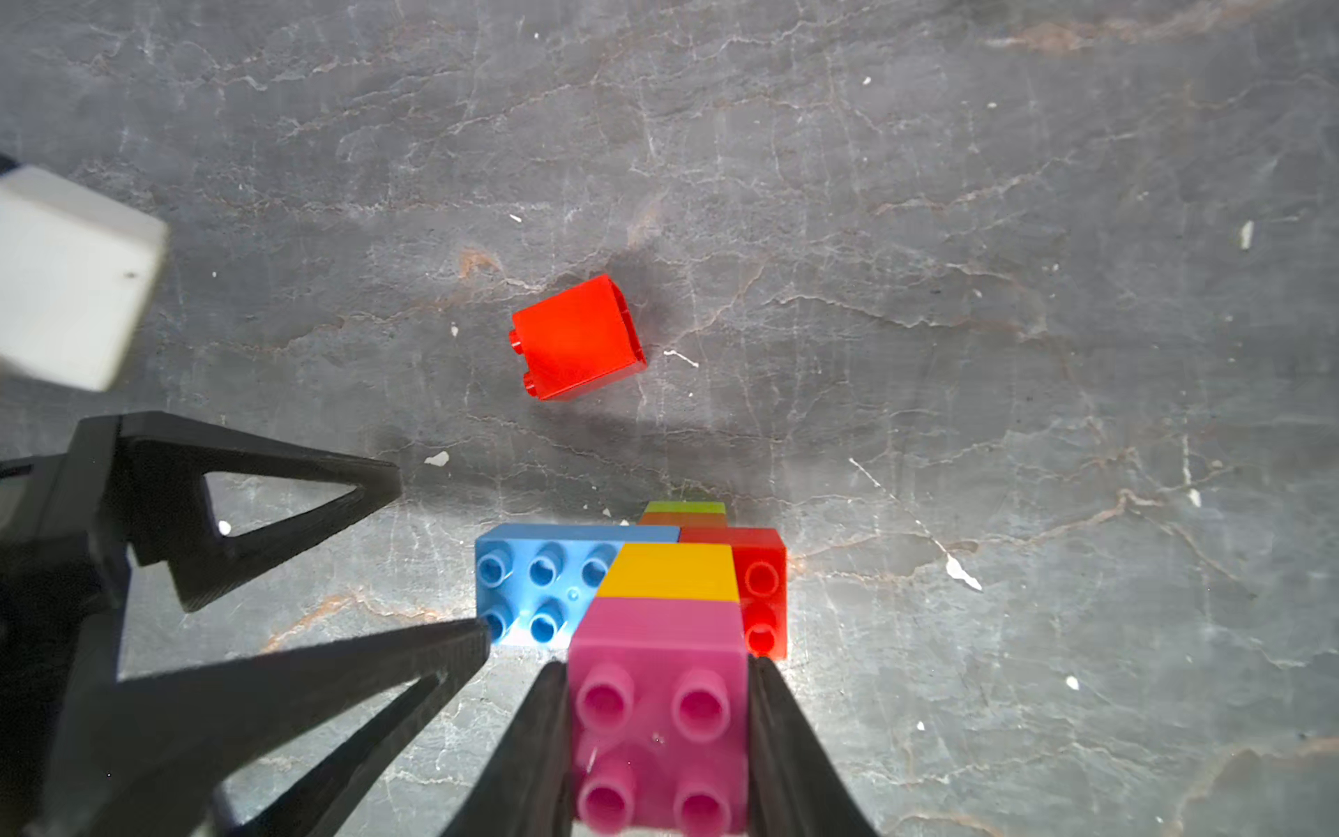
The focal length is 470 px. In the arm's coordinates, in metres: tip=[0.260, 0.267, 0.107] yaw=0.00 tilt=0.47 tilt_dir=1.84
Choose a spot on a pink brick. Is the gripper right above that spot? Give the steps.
Pink brick: pixel (657, 658)
Where the gripper would land: (658, 683)
Offset right in the picture ~ 0.002 m
Offset up in the picture ~ 0.012 m
Picture right, in the arm's axes = (cos(yaw), sin(yaw)) = (cos(0.00), sin(0.00)) = (1.000, 0.000)
Picture up, in the arm's axes = (-sin(yaw), cos(yaw)) = (0.000, 1.000)
Move = offset right * picture right + offset up * picture up = 0.002 * (1.000, 0.000) + 0.012 * (0.000, 1.000) = (0.002, 0.012) m
Target = tip + move = (0.260, 0.267) + (0.002, 0.012) = (0.262, 0.279) m
Length of the move = sqrt(0.002**2 + 0.012**2) = 0.012 m
Lined up (within 0.02 m)? 0.012 < 0.02, so yes
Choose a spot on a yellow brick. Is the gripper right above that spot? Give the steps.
Yellow brick: pixel (657, 570)
Where the gripper would land: (658, 683)
Offset right in the picture ~ -0.002 m
Offset up in the picture ~ 0.016 m
Picture right, in the arm's axes = (cos(yaw), sin(yaw)) = (cos(0.00), sin(0.00)) = (1.000, 0.000)
Picture up, in the arm's axes = (-sin(yaw), cos(yaw)) = (0.000, 1.000)
Move = offset right * picture right + offset up * picture up = -0.002 * (1.000, 0.000) + 0.016 * (0.000, 1.000) = (-0.002, 0.016) m
Target = tip + move = (0.260, 0.267) + (-0.002, 0.016) = (0.258, 0.283) m
Length of the move = sqrt((-0.002)**2 + 0.016**2) = 0.016 m
Lined up (within 0.02 m)? 0.016 < 0.02, so yes
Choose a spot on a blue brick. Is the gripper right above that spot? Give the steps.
Blue brick: pixel (541, 565)
Where the gripper would land: (658, 683)
Offset right in the picture ~ -0.042 m
Offset up in the picture ~ 0.007 m
Picture right, in the arm's axes = (cos(yaw), sin(yaw)) = (cos(0.00), sin(0.00)) = (1.000, 0.000)
Picture up, in the arm's axes = (-sin(yaw), cos(yaw)) = (0.000, 1.000)
Move = offset right * picture right + offset up * picture up = -0.042 * (1.000, 0.000) + 0.007 * (0.000, 1.000) = (-0.042, 0.007) m
Target = tip + move = (0.260, 0.267) + (-0.042, 0.007) = (0.218, 0.274) m
Length of the move = sqrt((-0.042)**2 + 0.007**2) = 0.043 m
Lined up (within 0.02 m)? 0.043 >= 0.02, so no
